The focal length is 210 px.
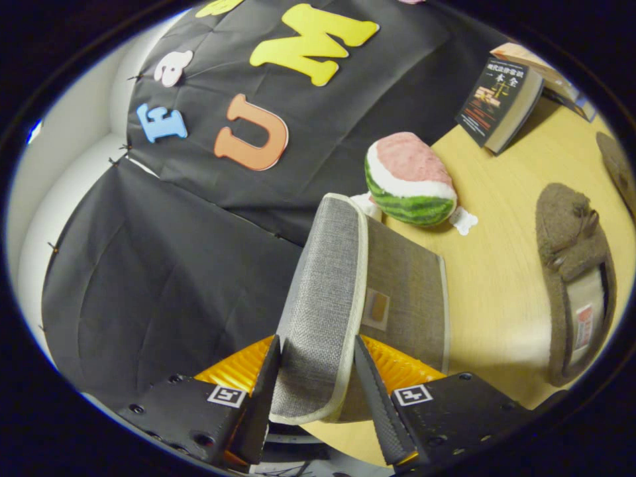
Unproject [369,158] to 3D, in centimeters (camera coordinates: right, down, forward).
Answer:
(10.5, -19.1, 40.4)

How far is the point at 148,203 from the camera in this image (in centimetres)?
89.3

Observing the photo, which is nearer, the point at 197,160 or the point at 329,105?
the point at 329,105

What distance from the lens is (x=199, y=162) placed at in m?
0.873

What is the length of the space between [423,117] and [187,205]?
114.8 cm

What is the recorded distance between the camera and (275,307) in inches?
35.98

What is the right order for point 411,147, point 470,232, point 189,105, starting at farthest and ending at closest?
point 189,105 → point 411,147 → point 470,232

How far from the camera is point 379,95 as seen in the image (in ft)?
1.525

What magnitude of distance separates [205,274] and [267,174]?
0.587 m

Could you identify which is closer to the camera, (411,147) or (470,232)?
(470,232)

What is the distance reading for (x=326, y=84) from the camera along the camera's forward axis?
47.9cm

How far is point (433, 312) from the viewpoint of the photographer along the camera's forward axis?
21.9 centimetres

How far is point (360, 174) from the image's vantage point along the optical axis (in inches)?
28.03

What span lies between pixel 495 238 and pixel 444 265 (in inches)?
3.90

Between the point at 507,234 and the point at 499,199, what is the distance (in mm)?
75

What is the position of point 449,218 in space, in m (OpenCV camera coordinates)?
(0.237, -0.043, 0.332)

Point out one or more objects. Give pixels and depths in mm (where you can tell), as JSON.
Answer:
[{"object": "pale wooden table", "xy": [491, 291], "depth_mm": 193}, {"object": "dark-covered book", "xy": [497, 103]}, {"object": "brown fuzzy slipper", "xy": [571, 279]}, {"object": "watermelon-slice plush toy", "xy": [411, 179], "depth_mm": 296}]

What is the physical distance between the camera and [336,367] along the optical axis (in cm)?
11.5
